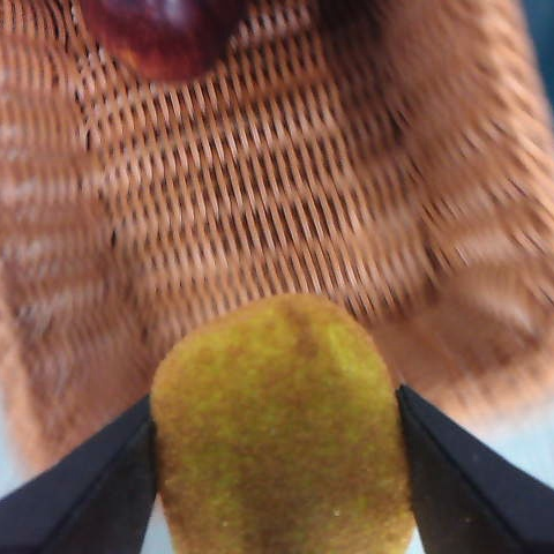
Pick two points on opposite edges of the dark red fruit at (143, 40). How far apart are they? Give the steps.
True span: about 4.7 cm
Opposite edges: (98, 40), (227, 40)
Apparent span = 227 - 98 = 129 px
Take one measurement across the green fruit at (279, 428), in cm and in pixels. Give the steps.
True span: about 4.8 cm
Opposite edges: (157, 439), (399, 419)
Apparent span = sqrt((399 - 157)^2 + (439 - 419)^2) = 243 px
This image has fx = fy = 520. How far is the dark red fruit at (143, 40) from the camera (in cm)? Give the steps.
Depth = focal length * true span / apparent span = 520 * 4.7 / 129 = 18.9 cm
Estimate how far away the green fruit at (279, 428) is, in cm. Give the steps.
Depth = focal length * true span / apparent span = 520 * 4.8 / 243 = 10.3 cm
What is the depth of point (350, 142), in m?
0.225
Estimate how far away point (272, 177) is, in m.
0.227
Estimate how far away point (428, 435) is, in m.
0.098
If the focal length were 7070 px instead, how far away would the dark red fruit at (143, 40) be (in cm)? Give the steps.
Depth = focal length * true span / apparent span = 7070 * 4.7 / 129 = 257.6 cm
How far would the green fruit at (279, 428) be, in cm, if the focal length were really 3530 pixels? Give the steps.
Depth = focal length * true span / apparent span = 3530 * 4.8 / 243 = 69.7 cm
